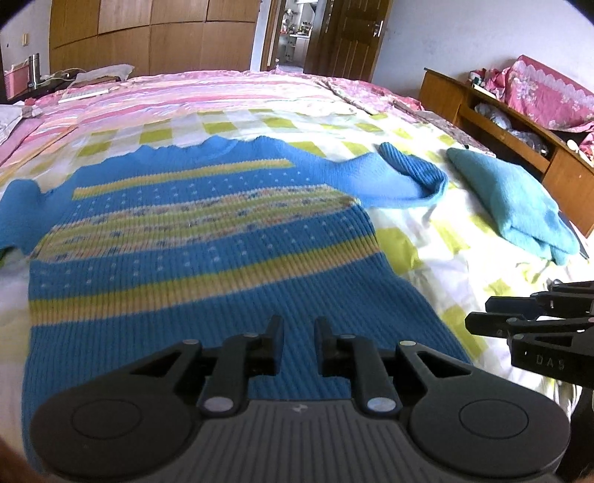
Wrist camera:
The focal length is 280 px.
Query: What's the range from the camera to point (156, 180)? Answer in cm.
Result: 28.7 cm
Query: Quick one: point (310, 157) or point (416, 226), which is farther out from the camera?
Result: Point (310, 157)
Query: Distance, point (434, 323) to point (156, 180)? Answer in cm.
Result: 32.9 cm
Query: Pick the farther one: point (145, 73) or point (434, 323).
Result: Point (145, 73)
